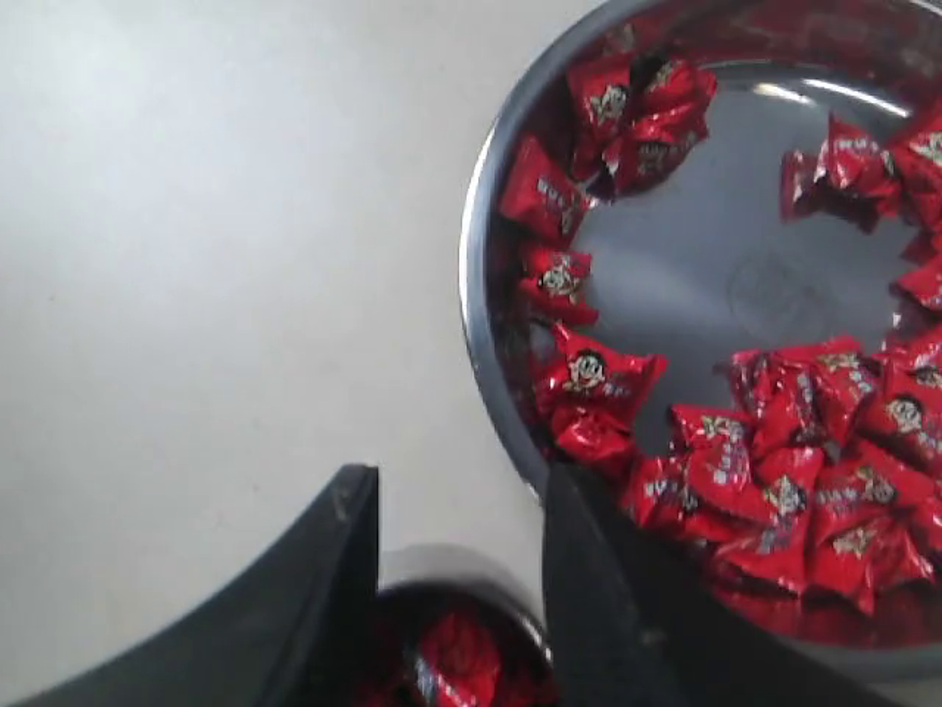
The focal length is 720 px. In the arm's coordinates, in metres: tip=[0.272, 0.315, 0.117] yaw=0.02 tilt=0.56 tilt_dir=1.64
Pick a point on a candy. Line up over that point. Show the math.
Candy: pixel (551, 286)
Where the gripper would land: (470, 495)
Error right in the image ≈ 0.026 m
Error up in the image ≈ 0.067 m
Image right, in the arm's axes = (cos(yaw), sin(yaw)) = (cos(0.02), sin(0.02)) = (1.000, 0.020)
Image up, in the arm's axes = (-sin(yaw), cos(yaw)) = (-0.020, 1.000)
Move = error right × image right + error up × image up = 0.026 × (1.000, 0.020) + 0.067 × (-0.020, 1.000) = (0.025, 0.068) m
New position = tip + move = (0.272, 0.315) + (0.025, 0.068) = (0.297, 0.383) m
Length of the move = √(0.025² + 0.068²) = 0.072 m
Lined up before the move (within 0.02 m)? 0.072 ≥ 0.02, so no
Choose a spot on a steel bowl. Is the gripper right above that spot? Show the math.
Steel bowl: pixel (701, 279)
Where the gripper would land: (470, 495)
Error right in the image ≈ 0.085 m
Error up in the image ≈ 0.078 m
Image right, in the arm's axes = (cos(yaw), sin(yaw)) = (cos(0.02), sin(0.02)) = (1.000, 0.020)
Image up, in the arm's axes = (-sin(yaw), cos(yaw)) = (-0.020, 1.000)
Move = error right × image right + error up × image up = 0.085 × (1.000, 0.020) + 0.078 × (-0.020, 1.000) = (0.083, 0.080) m
New position = tip + move = (0.272, 0.315) + (0.083, 0.080) = (0.355, 0.395) m
Length of the move = √(0.083² + 0.080²) = 0.115 m
Lined up (within 0.02 m)? 0.115 ≥ 0.02, so no
